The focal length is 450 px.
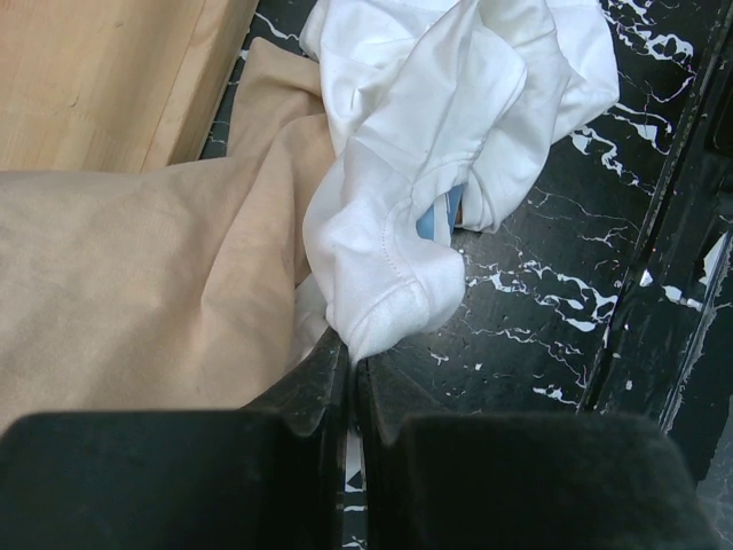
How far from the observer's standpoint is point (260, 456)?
3.5 centimetres

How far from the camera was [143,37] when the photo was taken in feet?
1.16

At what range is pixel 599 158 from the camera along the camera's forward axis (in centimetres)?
38.6

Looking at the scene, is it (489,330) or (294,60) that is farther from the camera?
(489,330)

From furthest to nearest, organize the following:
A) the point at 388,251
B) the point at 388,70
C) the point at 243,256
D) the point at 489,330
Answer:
the point at 489,330 → the point at 388,70 → the point at 243,256 → the point at 388,251

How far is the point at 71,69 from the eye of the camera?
35.1cm

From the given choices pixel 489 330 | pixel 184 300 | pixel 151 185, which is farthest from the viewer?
pixel 489 330

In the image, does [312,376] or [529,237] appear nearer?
[312,376]

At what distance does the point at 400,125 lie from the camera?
9.86 inches

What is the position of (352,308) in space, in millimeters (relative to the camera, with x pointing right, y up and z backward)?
(-2, -8, -122)

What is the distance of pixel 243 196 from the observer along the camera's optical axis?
304 millimetres

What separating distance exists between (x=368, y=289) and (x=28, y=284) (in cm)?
15.2

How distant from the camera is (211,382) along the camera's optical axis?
0.570ft

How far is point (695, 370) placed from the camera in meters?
0.39

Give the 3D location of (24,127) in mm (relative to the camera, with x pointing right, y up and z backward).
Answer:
(-262, 118, -349)

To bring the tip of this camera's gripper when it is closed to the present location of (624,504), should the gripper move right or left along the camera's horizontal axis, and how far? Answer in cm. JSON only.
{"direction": "right", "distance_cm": 2.0}

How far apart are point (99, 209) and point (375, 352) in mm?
186

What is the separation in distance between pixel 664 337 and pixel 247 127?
0.40m

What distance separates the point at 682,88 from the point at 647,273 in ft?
0.54

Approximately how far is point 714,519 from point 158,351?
0.49 meters

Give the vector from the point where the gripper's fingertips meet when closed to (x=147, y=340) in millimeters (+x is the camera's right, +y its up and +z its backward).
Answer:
(-82, -6, -28)

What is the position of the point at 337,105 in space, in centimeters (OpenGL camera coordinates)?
(-1.5, 12.1, -31.4)

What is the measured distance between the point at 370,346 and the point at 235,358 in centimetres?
8.7

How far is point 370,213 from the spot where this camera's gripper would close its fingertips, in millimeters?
42

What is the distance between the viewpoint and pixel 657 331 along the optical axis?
39.2 cm

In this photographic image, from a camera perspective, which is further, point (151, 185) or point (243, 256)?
point (151, 185)

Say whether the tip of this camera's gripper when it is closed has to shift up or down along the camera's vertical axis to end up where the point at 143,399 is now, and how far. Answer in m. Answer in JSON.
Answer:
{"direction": "down", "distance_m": 0.025}
